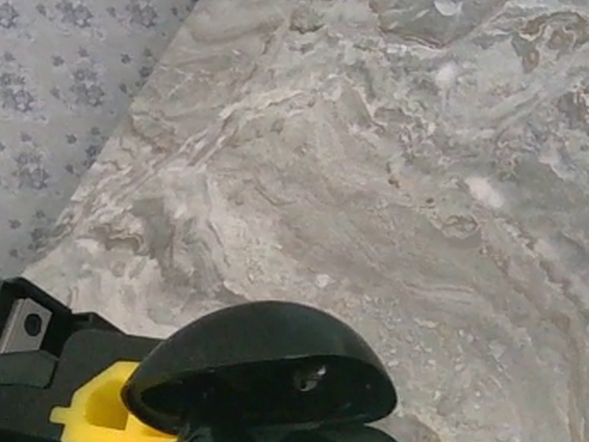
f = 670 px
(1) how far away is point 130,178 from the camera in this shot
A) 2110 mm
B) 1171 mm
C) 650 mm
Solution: C)
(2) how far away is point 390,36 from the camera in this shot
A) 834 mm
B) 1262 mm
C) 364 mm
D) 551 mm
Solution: D)
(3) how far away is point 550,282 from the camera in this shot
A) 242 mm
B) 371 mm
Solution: B)
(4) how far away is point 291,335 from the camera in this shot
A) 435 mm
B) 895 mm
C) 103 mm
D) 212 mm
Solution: C)
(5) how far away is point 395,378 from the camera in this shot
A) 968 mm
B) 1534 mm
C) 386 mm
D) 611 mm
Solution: C)
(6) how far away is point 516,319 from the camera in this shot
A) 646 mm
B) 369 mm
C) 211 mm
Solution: B)
